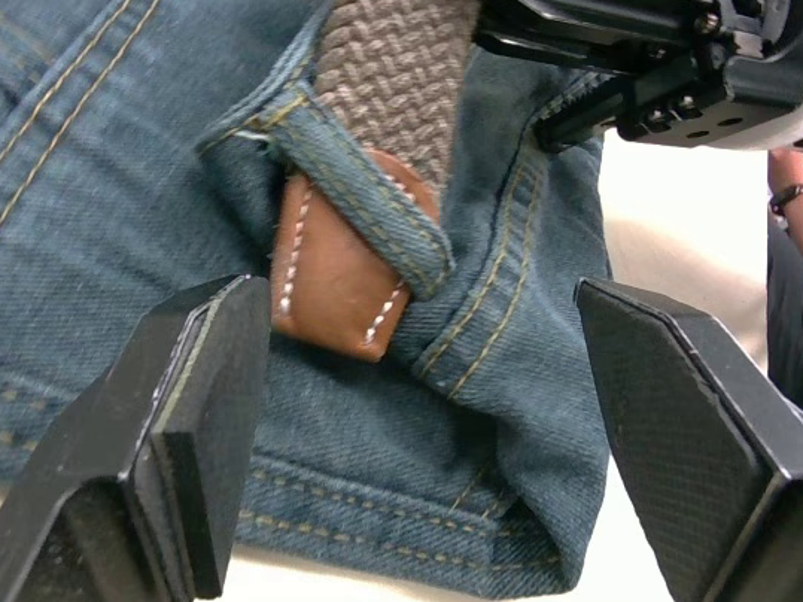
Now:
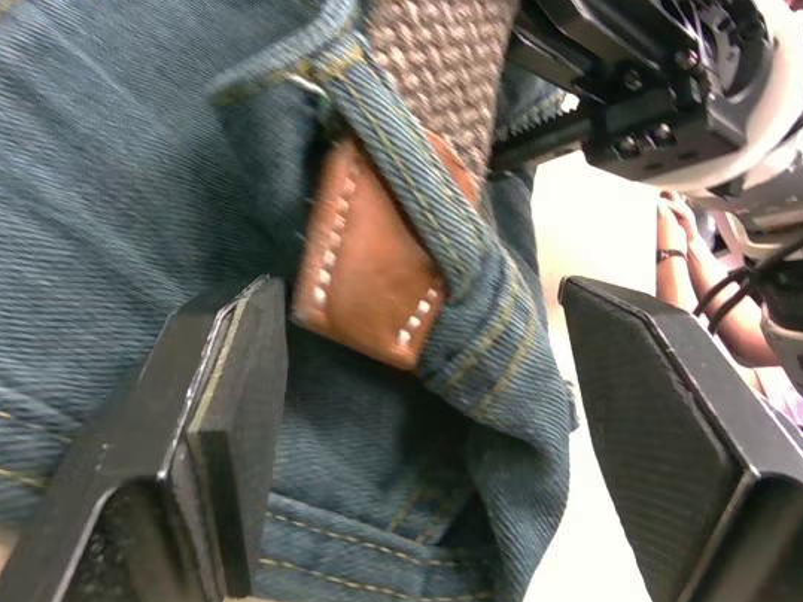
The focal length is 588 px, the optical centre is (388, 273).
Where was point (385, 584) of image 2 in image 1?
[453, 555]
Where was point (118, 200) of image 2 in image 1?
[190, 246]
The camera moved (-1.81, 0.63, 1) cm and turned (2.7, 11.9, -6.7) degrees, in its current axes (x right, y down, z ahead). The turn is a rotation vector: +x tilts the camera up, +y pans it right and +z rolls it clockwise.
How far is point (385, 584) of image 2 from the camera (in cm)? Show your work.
In image 1: (453, 555)
Lens distortion: small
Corrected for the turn = (453, 555) rotated by (-2.7, -11.9, 6.7) degrees = (295, 590)
Parallax in x = 295 - 385 = -90 px
Pixels from centre = 295 - 388 = -93 px
Depth = (focal length * move right - pixels from centre * move ahead) / parallax = (588 * (-1.81) - (-93) * 1) / (-90) = (-1064.28 - (-93)) / (-90) = -971.28 / (-90) = 10.8 cm
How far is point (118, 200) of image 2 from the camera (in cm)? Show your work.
In image 1: (190, 246)
Lens distortion: small
Corrected for the turn = (190, 246) rotated by (-2.7, -11.9, 6.7) degrees = (46, 240)
Parallax in x = 46 - 118 = -72 px
Pixels from centre = 46 - 388 = -342 px
Depth = (focal length * move right - pixels from centre * move ahead) / parallax = (588 * (-1.81) - (-342) * 1) / (-72) = (-1064.28 - (-342)) / (-72) = -722.28 / (-72) = 10.0 cm
